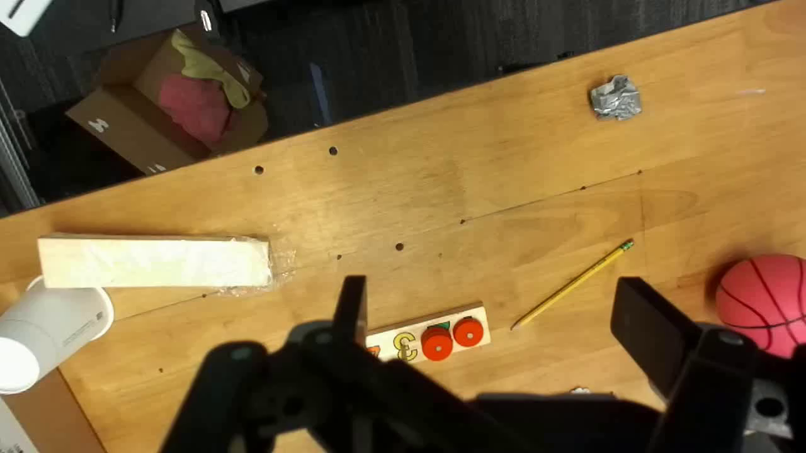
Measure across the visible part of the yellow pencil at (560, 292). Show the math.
Physical size ≈ 18.2 cm
Endpoints: (510, 329), (633, 241)
Size in pixels = √((633 - 510)² + (329 - 241)²) = 151 px
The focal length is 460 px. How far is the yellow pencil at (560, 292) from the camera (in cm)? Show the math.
Distance = focal length · physical size / size in pixels = 460 · 18.2 / 151 = 55.4 cm
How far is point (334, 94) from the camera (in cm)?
139.2
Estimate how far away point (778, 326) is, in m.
0.498
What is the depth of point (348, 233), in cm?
51.9
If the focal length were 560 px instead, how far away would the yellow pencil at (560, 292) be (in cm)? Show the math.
Distance = focal length · physical size / size in pixels = 560 · 18.2 / 151 = 67.5 cm
